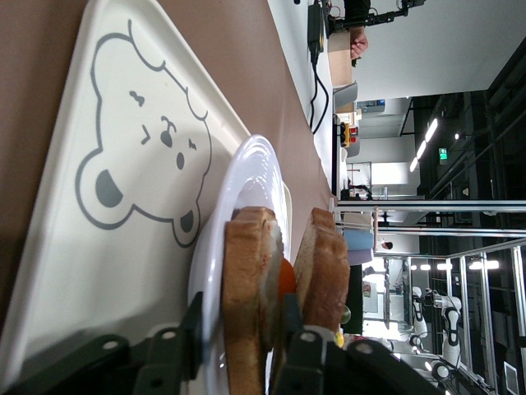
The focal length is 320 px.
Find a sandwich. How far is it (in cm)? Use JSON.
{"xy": [256, 271], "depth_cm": 15.5}
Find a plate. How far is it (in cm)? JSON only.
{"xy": [252, 183], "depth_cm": 22.7}
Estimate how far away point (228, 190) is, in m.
0.184
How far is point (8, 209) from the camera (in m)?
0.102
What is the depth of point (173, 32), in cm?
17.9
